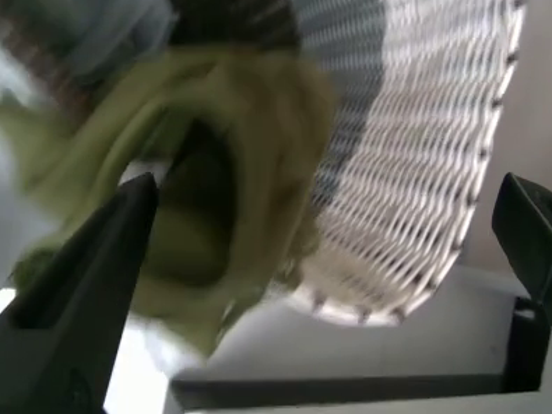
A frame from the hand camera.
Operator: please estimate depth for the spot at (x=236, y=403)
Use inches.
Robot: 29.8 inches.
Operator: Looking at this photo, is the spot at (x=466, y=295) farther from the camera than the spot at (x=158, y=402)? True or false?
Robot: True.
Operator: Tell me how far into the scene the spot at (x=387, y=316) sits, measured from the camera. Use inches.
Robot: 11.4 inches.
